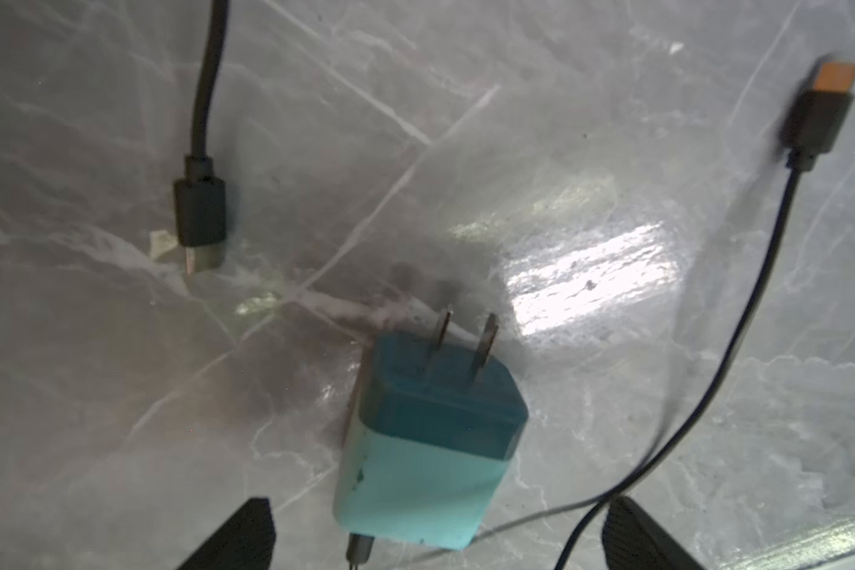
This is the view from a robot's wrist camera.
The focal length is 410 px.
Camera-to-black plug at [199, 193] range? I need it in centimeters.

9.0 centimeters.

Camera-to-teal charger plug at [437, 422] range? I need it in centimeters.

9.6 centimeters.

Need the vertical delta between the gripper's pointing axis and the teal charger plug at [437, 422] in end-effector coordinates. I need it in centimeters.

1.8 centimeters up.

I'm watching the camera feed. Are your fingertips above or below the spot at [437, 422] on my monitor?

Below.

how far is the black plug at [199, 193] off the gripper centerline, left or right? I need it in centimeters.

5.4 centimeters to the left.

